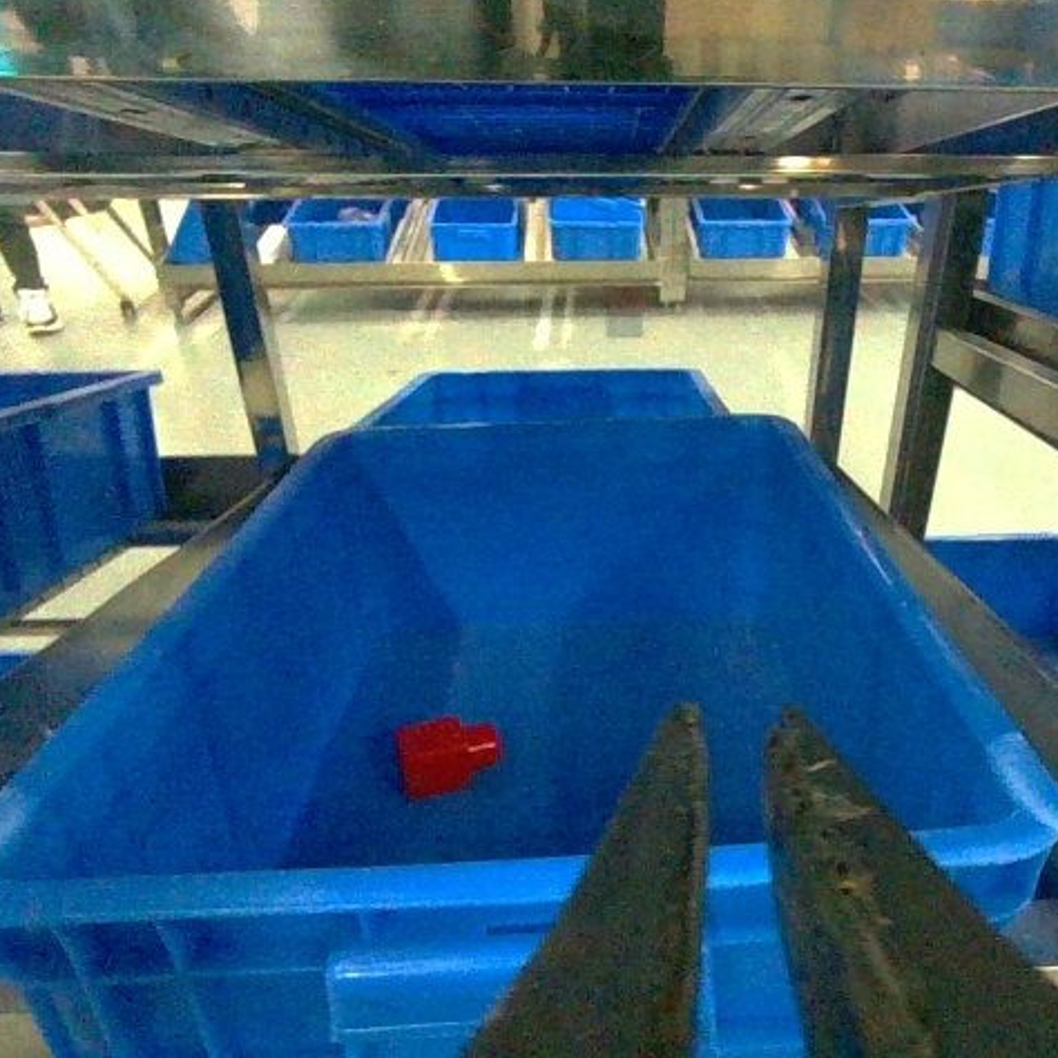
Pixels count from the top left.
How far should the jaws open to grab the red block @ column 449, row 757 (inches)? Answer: 2.3 in.
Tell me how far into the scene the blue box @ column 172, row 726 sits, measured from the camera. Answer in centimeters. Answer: 35.9 cm.
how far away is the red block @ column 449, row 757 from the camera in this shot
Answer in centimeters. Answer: 51.9 cm.
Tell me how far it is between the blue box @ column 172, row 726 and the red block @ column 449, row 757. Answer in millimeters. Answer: 184 mm.
